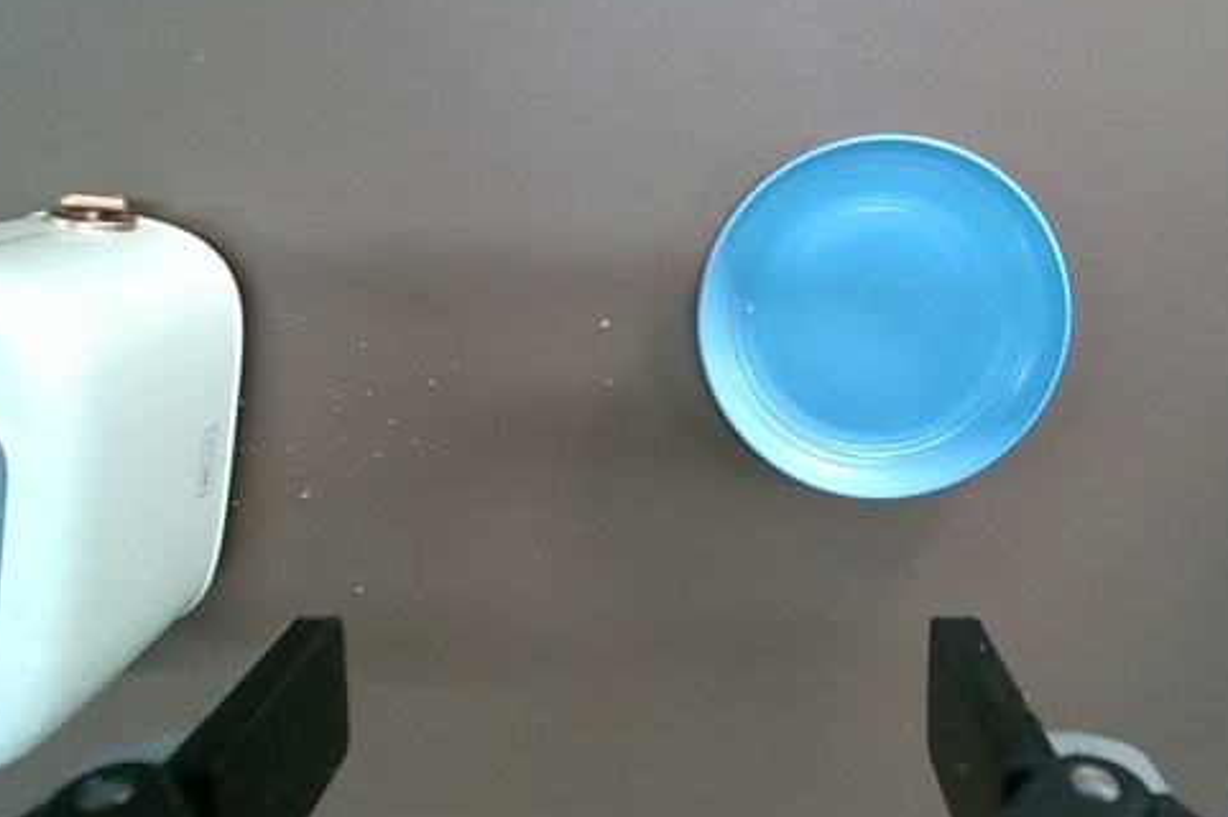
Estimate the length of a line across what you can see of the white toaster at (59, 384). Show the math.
Real size ≈ 24.7 cm
Edge pixels: (59, 202), (59, 723)
Size in the image = 723 - 202 = 521 px
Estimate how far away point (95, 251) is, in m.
0.472
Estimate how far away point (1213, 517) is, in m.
0.572
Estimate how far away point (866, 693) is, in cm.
58.7
